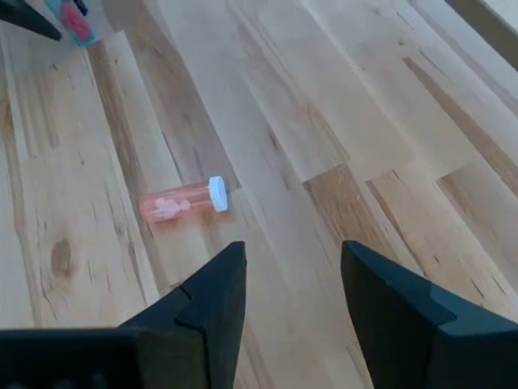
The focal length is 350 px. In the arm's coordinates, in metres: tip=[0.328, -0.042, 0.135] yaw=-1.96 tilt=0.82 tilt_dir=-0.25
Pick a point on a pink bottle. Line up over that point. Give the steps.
Pink bottle: at (185, 202)
Spot straight below the gripper: (311, 313)
Gap right in the image ≈ -0.095 m
Gap up in the image ≈ 0.085 m
Image right, in the arm's axes = (cos(yaw), sin(yaw)) = (cos(-1.96), sin(-1.96)) = (-0.379, -0.925)
Image up, in the arm's axes = (-sin(yaw), cos(yaw)) = (0.925, -0.379)
Move = gap right × image right + gap up × image up = -0.095 × (-0.379, -0.925) + 0.085 × (0.925, -0.379) = (0.115, 0.056) m
Target = tip + move = (0.328, -0.042) + (0.115, 0.056) = (0.443, 0.014) m
Distance to move = √(0.115² + 0.056²) = 0.128 m
Lined up before the move (within 0.02 m)? 0.128 ≥ 0.02, so no
